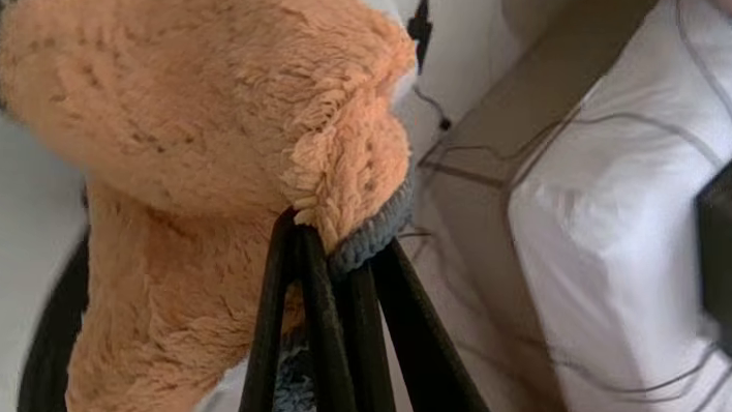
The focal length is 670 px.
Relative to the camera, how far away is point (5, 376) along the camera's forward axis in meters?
0.25

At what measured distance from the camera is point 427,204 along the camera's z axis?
56.48 inches

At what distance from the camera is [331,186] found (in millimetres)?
124

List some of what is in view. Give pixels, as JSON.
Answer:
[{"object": "orange fluffy towel", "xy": [178, 93]}]

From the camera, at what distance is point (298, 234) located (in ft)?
0.41

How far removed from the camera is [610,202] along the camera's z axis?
1003 millimetres

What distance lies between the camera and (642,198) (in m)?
1.00

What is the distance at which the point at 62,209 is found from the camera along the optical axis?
25.1cm

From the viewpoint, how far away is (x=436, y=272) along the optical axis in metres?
1.51
